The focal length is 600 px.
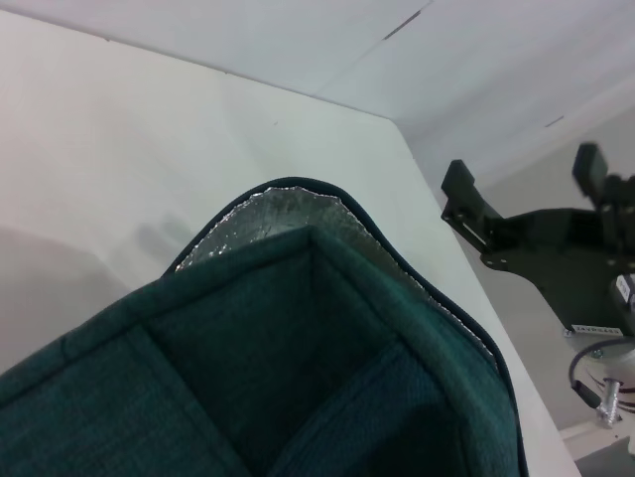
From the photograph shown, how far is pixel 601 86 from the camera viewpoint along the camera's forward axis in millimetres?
1071

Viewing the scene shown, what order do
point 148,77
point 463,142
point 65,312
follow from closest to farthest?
point 65,312, point 148,77, point 463,142

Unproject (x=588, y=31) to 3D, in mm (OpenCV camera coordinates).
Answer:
(359, -272, 789)

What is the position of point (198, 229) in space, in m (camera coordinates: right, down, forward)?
(-0.078, -0.008, 0.417)

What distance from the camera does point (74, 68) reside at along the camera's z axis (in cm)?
39.8

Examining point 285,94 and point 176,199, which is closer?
point 176,199

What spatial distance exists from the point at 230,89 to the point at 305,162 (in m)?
0.100

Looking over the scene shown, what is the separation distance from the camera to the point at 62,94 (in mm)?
376

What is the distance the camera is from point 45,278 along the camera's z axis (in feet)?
1.005

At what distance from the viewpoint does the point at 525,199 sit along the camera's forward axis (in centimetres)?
147.8

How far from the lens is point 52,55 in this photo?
38.7cm

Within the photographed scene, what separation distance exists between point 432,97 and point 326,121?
0.645 ft

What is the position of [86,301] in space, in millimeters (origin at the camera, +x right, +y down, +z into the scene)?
(-117, 32, 318)

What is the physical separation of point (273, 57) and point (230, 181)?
0.143m

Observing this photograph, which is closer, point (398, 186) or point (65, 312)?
point (65, 312)

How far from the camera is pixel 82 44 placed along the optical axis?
41.5 cm

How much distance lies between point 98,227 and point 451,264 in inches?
20.47

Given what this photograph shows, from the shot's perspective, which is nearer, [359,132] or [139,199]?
[139,199]

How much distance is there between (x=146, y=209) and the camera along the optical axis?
15.20 inches

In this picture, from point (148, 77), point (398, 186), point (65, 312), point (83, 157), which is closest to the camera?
point (65, 312)

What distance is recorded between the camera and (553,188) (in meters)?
1.445

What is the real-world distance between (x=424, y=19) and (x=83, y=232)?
40.0 cm
